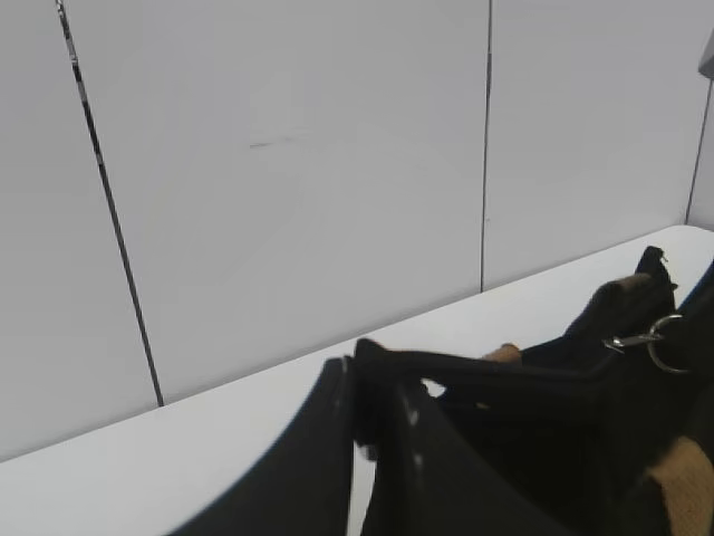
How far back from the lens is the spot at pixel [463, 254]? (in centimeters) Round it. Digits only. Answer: 65
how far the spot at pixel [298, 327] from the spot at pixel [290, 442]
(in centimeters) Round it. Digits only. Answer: 50
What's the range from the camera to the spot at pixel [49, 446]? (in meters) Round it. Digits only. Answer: 0.50
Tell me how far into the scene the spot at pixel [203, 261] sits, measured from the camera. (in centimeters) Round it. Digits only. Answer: 50
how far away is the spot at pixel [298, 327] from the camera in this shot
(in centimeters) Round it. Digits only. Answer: 58
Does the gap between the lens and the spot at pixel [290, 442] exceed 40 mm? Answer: Yes.
